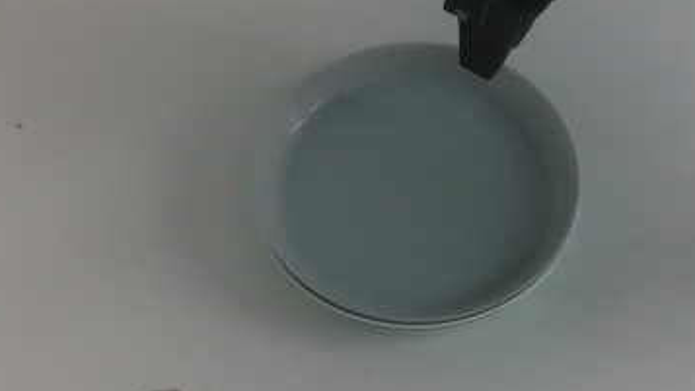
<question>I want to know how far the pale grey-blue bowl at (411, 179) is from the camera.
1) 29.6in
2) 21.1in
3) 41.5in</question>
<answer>2</answer>
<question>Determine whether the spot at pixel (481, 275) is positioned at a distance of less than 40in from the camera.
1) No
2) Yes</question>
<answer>2</answer>
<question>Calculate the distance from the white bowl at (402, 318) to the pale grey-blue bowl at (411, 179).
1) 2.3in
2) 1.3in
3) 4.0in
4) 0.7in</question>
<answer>3</answer>
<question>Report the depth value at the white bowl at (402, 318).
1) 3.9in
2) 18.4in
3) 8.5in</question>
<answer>2</answer>
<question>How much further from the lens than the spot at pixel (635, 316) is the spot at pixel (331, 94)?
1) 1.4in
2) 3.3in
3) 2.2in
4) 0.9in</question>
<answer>2</answer>
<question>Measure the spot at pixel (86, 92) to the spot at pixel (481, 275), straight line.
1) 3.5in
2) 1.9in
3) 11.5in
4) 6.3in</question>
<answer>3</answer>
